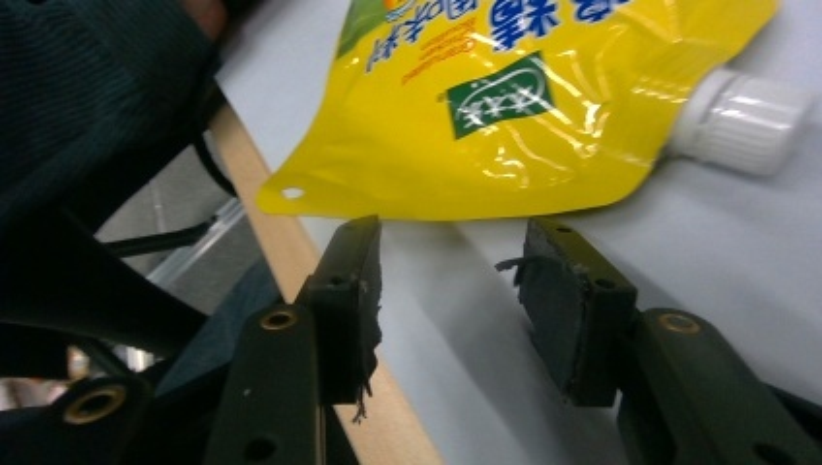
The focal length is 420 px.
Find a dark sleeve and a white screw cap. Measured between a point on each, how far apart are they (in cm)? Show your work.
Dark sleeve: pixel (103, 59), depth ≈ 22.7 cm
White screw cap: pixel (741, 123), depth ≈ 9.4 cm
Gap in the image plane ≈ 25.1 cm
Depth gap = 22.7 − 9.4 = 13.3 cm
Total distance = √(gap in the image plane² + depth gap²) = √(25.1² + 13.3²) = 28.4 cm
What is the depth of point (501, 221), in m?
0.133
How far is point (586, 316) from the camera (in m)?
0.070
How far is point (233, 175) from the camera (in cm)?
24.1
